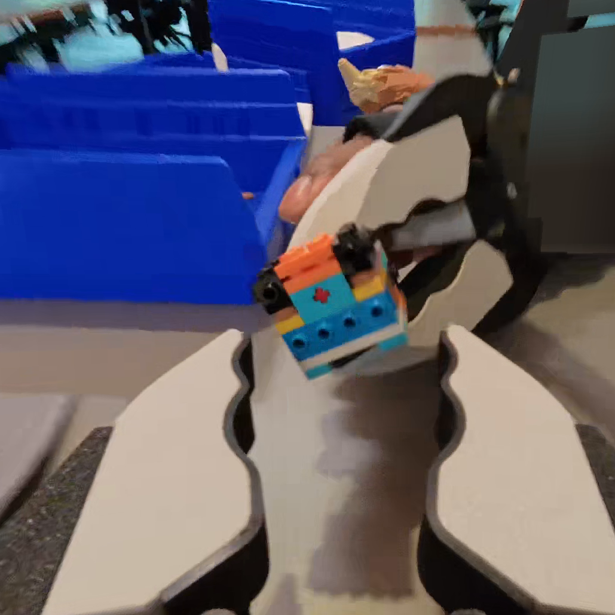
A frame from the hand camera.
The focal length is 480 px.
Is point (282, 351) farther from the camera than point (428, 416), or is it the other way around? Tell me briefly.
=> Farther: point (282, 351)
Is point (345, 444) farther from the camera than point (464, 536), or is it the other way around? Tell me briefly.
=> Farther: point (345, 444)
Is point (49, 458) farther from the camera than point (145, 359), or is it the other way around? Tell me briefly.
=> Farther: point (145, 359)
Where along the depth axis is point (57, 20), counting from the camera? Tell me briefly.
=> Depth: 2768 millimetres.
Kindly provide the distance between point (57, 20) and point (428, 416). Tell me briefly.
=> About 3191 millimetres, straight-line.
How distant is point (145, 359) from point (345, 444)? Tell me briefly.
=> roughly 140 millimetres
